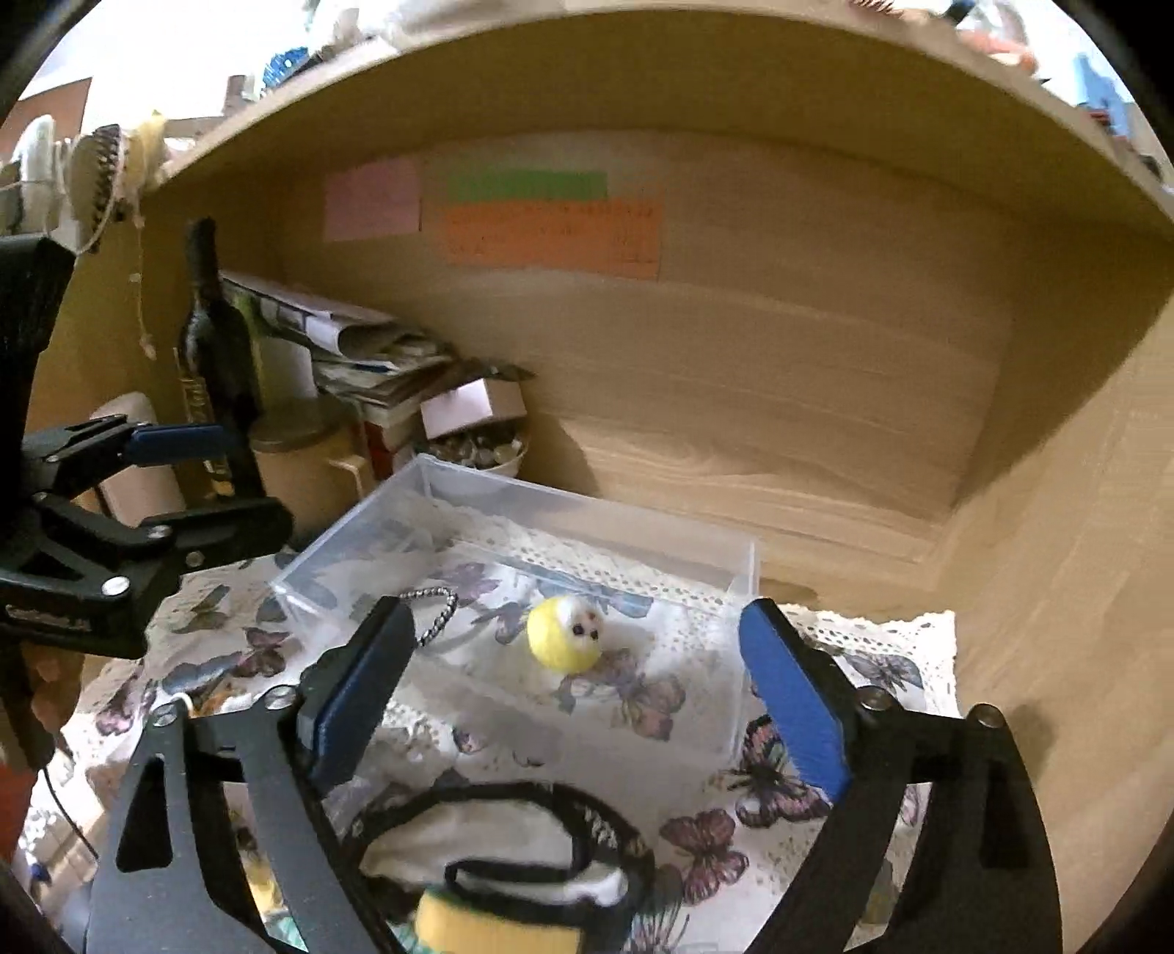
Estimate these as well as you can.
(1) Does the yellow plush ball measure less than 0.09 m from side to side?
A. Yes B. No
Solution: A. Yes
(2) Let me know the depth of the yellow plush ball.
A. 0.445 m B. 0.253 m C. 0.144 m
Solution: B. 0.253 m
